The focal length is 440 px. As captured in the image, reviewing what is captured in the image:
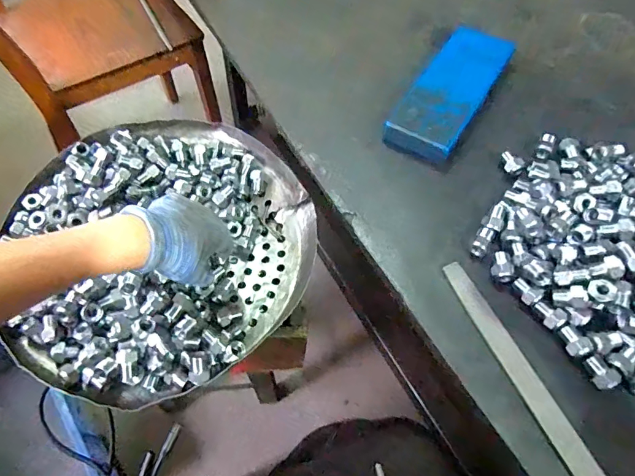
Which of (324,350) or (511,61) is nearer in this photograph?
(511,61)

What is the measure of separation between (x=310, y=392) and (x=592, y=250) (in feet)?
2.282

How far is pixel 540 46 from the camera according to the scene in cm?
68.2

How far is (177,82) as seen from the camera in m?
1.474

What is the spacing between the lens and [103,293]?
1.493 feet

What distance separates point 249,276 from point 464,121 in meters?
0.337

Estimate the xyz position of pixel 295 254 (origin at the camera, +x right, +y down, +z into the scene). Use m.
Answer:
(-0.029, 0.021, 0.554)

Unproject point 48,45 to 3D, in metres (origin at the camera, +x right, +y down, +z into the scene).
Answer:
(-0.586, -0.419, 0.909)

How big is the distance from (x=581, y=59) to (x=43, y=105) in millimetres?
968

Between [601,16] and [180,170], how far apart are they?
709 millimetres

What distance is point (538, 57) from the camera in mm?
675

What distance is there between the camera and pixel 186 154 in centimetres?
57.9

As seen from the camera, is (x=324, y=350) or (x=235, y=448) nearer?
(x=235, y=448)

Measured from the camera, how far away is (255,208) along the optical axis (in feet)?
1.957

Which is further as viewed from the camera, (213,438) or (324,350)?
(324,350)

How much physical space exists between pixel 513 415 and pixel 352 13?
0.663m

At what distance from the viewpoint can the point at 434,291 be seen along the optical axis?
0.486 m

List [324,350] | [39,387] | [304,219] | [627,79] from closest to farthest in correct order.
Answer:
[304,219] → [627,79] → [39,387] → [324,350]

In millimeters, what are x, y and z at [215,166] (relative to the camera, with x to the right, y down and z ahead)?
(-138, -95, 577)

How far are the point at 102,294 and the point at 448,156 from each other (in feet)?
1.436

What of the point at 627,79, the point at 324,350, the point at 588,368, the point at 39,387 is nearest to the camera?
the point at 588,368

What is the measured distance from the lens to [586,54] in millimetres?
678

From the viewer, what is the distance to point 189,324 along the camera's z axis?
1.464ft
